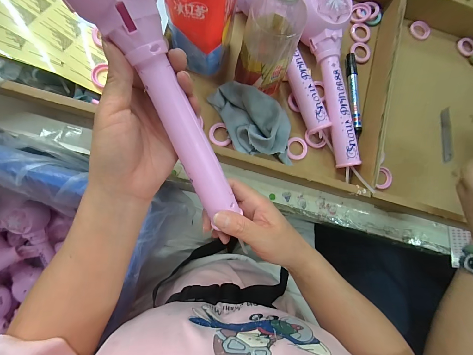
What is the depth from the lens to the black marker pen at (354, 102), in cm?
40.6
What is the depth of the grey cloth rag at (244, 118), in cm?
36.3
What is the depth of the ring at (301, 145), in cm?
38.7
